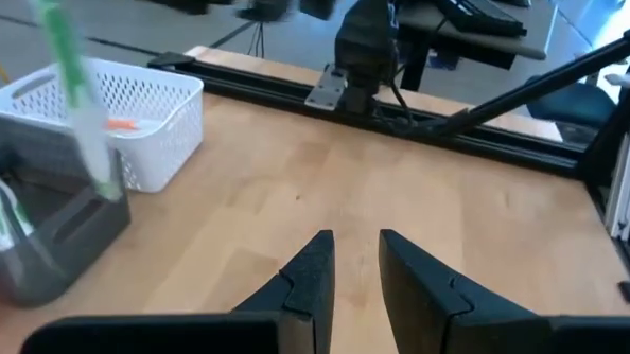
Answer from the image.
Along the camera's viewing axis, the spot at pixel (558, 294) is 0.346 m out.
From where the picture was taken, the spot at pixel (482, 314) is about 0.057 m away.
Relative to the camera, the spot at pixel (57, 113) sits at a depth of 0.448 m.
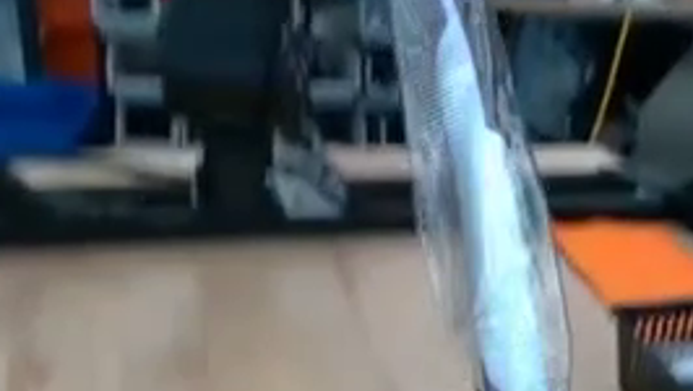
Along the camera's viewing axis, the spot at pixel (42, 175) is 0.692 m out.
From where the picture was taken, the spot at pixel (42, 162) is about 0.718 m away.
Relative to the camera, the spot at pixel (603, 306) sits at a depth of 0.551 m.
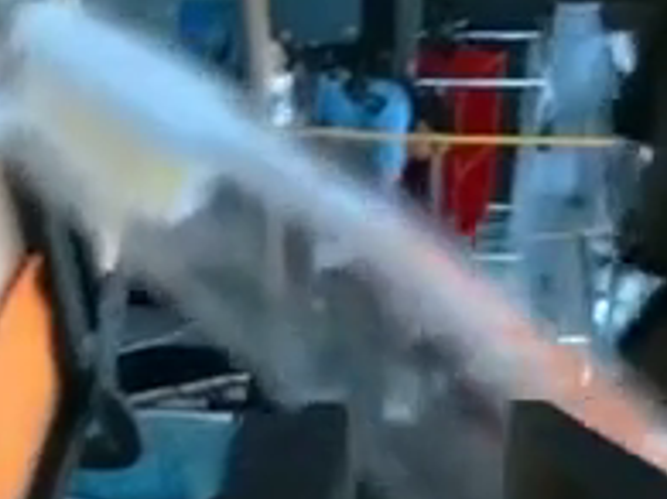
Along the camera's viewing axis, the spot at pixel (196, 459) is 2.050 m out.
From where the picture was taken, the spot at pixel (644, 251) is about 0.179 m away.
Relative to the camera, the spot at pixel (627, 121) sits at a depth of 0.209 m.
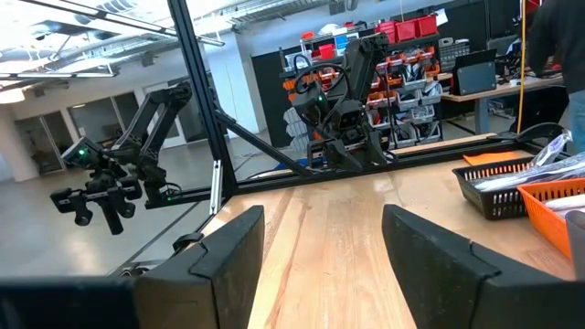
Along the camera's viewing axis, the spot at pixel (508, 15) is 3.971 m out.
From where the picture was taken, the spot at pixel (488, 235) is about 0.403 m away.
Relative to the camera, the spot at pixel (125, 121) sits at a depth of 4.832 m.
